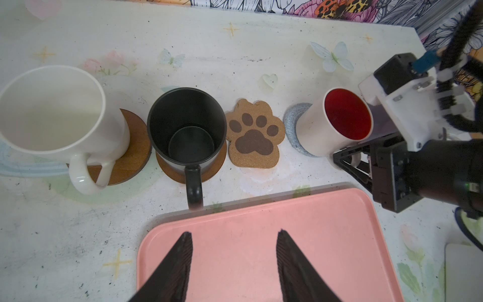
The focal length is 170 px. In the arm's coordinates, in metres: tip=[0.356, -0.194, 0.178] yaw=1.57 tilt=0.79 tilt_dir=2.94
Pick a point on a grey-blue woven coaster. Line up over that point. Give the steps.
Grey-blue woven coaster: at (291, 125)
Where the gripper would land: (215, 217)
Error right in the picture ≈ 0.138 m
Error up in the picture ≈ 0.146 m
Picture right, in the arm's axes = (cos(yaw), sin(yaw)) = (cos(1.57), sin(1.57)) = (0.001, 1.000)
Picture up, in the arm's axes = (-sin(yaw), cos(yaw)) = (-1.000, 0.001)
Move = error right × picture right + error up × picture up = 0.138 × (0.001, 1.000) + 0.146 × (-1.000, 0.001) = (-0.146, 0.138) m
Goal = tip + move = (0.356, -0.194) + (-0.146, 0.138) = (0.210, -0.056) m
Distance to move = √((-0.146)² + 0.138²) = 0.201 m
Lined up already (within 0.02 m)? 0.201 ≥ 0.02, so no
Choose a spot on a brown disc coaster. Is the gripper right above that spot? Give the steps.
Brown disc coaster: at (135, 146)
Where the gripper would land: (215, 217)
Error right in the picture ≈ -0.119 m
Error up in the picture ≈ 0.094 m
Picture right, in the arm's axes = (cos(yaw), sin(yaw)) = (cos(1.57), sin(1.57)) = (0.001, 1.000)
Picture up, in the arm's axes = (-sin(yaw), cos(yaw)) = (-1.000, 0.001)
Move = error right × picture right + error up × picture up = -0.119 × (0.001, 1.000) + 0.094 × (-1.000, 0.001) = (-0.094, -0.119) m
Goal = tip + move = (0.356, -0.194) + (-0.094, -0.119) = (0.262, -0.313) m
Distance to move = √((-0.094)² + (-0.119)²) = 0.152 m
Lined up (within 0.02 m)? 0.152 ≥ 0.02, so no
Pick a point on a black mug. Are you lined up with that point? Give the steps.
Black mug: at (186, 128)
Where the gripper would land: (215, 217)
Error right in the picture ≈ -0.049 m
Error up in the picture ≈ 0.122 m
Picture right, in the arm's axes = (cos(yaw), sin(yaw)) = (cos(1.57), sin(1.57)) = (0.001, 1.000)
Picture up, in the arm's axes = (-sin(yaw), cos(yaw)) = (-1.000, 0.001)
Move = error right × picture right + error up × picture up = -0.049 × (0.001, 1.000) + 0.122 × (-1.000, 0.001) = (-0.122, -0.049) m
Goal = tip + move = (0.356, -0.194) + (-0.122, -0.049) = (0.234, -0.243) m
Distance to move = √((-0.122)² + (-0.049)²) = 0.131 m
Lined up (within 0.02 m)? 0.131 ≥ 0.02, so no
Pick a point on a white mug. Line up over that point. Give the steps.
White mug: at (49, 112)
Where the gripper would land: (215, 217)
Error right in the picture ≈ -0.181 m
Error up in the picture ≈ 0.105 m
Picture right, in the arm's axes = (cos(yaw), sin(yaw)) = (cos(1.57), sin(1.57)) = (0.001, 1.000)
Picture up, in the arm's axes = (-sin(yaw), cos(yaw)) = (-1.000, 0.001)
Move = error right × picture right + error up × picture up = -0.181 × (0.001, 1.000) + 0.105 × (-1.000, 0.001) = (-0.105, -0.181) m
Goal = tip + move = (0.356, -0.194) + (-0.105, -0.181) = (0.251, -0.375) m
Distance to move = √((-0.105)² + (-0.181)²) = 0.209 m
Lined up already (within 0.02 m)? 0.209 ≥ 0.02, so no
